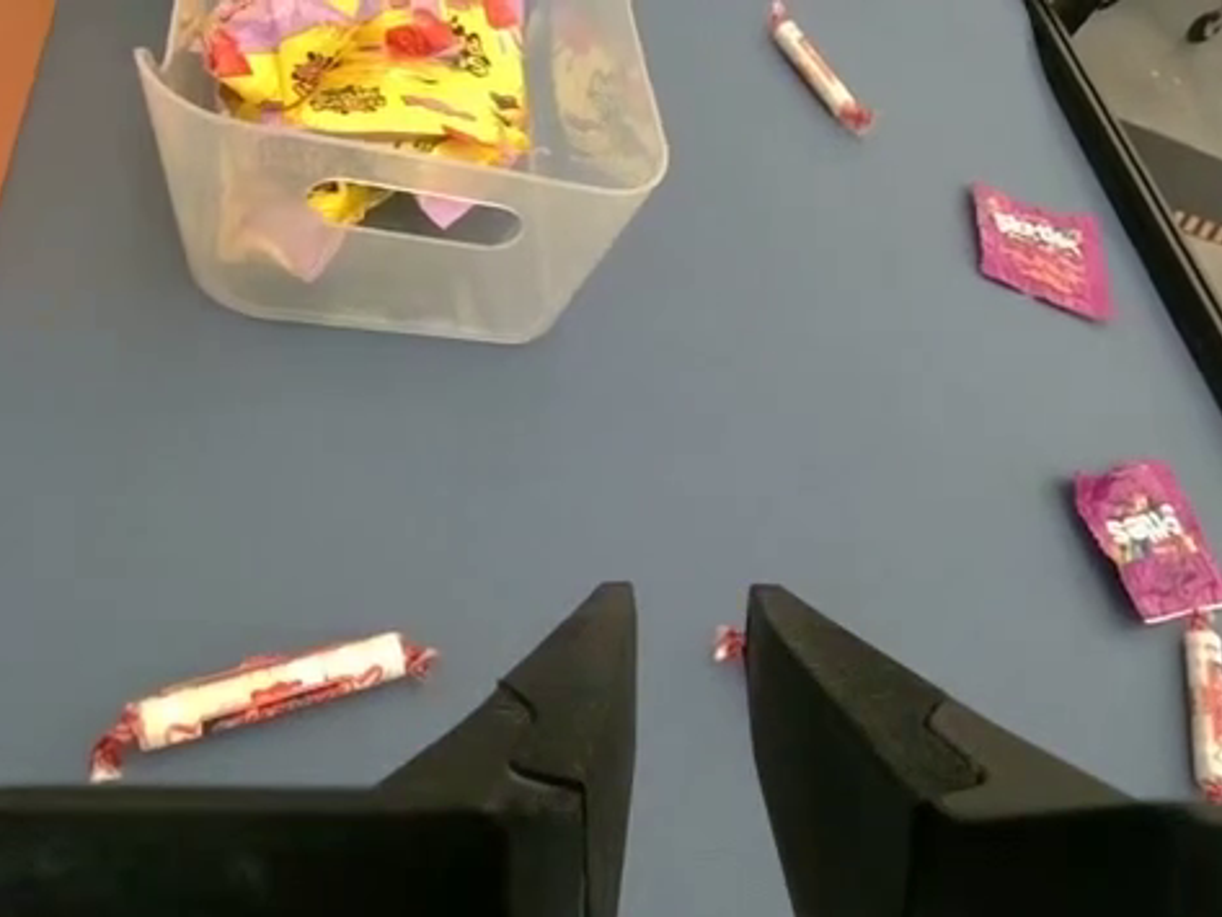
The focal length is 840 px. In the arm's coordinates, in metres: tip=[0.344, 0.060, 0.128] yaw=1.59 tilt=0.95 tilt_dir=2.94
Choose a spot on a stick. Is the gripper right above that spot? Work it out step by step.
Stick: pixel (259, 696)
Going straight down, the gripper lands at: (501, 804)
Error right in the image ≈ -0.065 m
Error up in the image ≈ 0.019 m
Image right, in the arm's axes = (cos(yaw), sin(yaw)) = (cos(1.59), sin(1.59)) = (-0.019, 1.000)
Image up, in the arm's axes = (-sin(yaw), cos(yaw)) = (-1.000, -0.019)
Move = error right × image right + error up × image up = -0.065 × (-0.019, 1.000) + 0.019 × (-1.000, -0.019) = (-0.018, -0.065) m
Goal = tip + move = (0.344, 0.060) + (-0.018, -0.065) = (0.326, -0.005) m
Distance to move = √((-0.018)² + (-0.065)²) = 0.067 m
Lined up (within 0.02 m)? 0.067 ≥ 0.02, so no
